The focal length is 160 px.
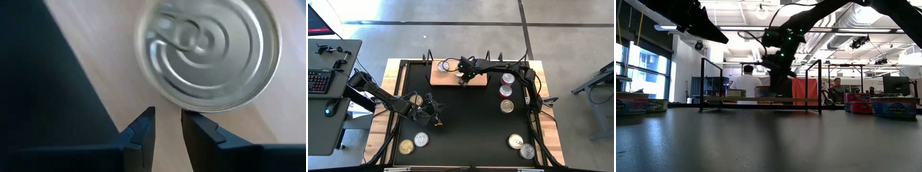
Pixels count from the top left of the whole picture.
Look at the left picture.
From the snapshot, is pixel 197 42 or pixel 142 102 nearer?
pixel 197 42

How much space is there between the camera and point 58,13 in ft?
0.460

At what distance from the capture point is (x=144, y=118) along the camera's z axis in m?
0.084

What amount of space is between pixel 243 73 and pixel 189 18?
0.152 ft

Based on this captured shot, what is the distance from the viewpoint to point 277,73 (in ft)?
0.439

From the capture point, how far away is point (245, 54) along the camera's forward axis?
93 millimetres

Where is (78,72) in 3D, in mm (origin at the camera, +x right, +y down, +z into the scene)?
(-73, -13, 143)

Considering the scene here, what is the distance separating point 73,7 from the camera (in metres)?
0.141

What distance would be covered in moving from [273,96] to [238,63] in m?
0.068

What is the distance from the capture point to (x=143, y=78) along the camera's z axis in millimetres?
135

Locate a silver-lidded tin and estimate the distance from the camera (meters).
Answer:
(207, 52), 0.095 meters

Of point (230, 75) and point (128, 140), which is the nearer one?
point (128, 140)

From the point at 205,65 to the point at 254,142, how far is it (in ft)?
0.284

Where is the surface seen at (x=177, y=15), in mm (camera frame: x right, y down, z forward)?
(13, -44, 95)

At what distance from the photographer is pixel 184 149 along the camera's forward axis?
0.425 ft

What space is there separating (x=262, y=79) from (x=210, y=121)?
0.041 meters

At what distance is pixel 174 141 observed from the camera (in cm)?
13.0

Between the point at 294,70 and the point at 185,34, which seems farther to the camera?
the point at 294,70
